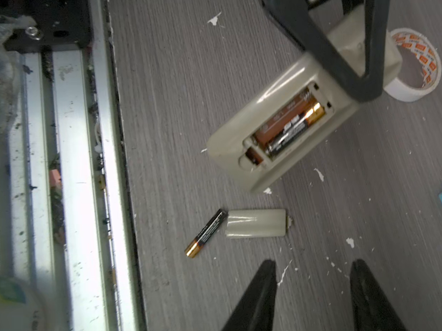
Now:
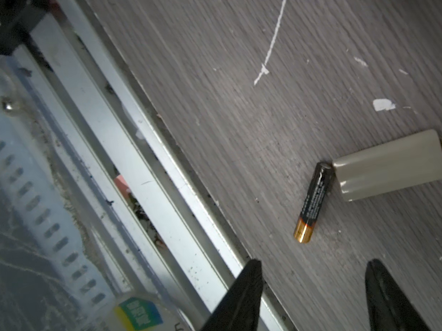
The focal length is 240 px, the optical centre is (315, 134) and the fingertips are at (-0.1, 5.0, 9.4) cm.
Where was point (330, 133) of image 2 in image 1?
[233, 194]
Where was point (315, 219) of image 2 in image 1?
[204, 243]
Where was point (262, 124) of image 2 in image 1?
[195, 175]
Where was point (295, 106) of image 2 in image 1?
[219, 172]
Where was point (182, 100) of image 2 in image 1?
[148, 141]
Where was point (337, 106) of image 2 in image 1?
[242, 181]
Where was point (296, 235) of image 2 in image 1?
[186, 251]
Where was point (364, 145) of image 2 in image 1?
[249, 207]
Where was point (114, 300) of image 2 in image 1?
out of view
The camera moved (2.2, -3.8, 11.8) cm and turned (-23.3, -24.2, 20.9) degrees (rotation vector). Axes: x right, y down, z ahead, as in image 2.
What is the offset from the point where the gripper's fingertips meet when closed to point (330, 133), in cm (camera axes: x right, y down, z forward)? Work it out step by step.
In image 1: (233, 194)
Lens distortion: small, but non-square pixels can throw off triangulation
Depth ≈ 13.6 cm
Right of the camera = (x - centre x) * depth / focal length = (330 - 315) * 13.6 / 240 = 0.8 cm
Down from the camera = (y - centre y) * depth / focal length = (133 - 134) * 13.6 / 240 = -0.1 cm
From the fingertips = (right, down, depth) - fingertips = (0.8, -0.1, 13.6) - (-0.1, 5.0, 9.4) = (0.9, -5.1, 4.2) cm
Is that point where the fingertips would close? no
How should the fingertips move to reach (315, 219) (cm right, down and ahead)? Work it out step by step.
In image 1: (204, 243)
Lens distortion: small
Corrected for the turn = (204, 243) rotated by (23.3, 24.2, -20.9) degrees = (338, 146)
Shift in y = 146 - 219 = -73 px
Pixels from centre = 146 - 134 = 12 px
Depth = (focal length * move down - pixels from centre * move ahead) / shift = (240 * (-3.8) - 12 * 11.8) / (-73) = (-912 - 141.6) / (-73) = -1053.6 / (-73) = 14.4 cm
Right of the camera ≈ 0.0 cm
Down from the camera ≈ 4.8 cm
From the fingertips = (right, down, depth) - fingertips = (0.0, 4.8, 14.4) - (-0.1, 5.0, 9.4) = (0.1, -0.2, 5.0) cm
Is that point where the fingertips would close? no
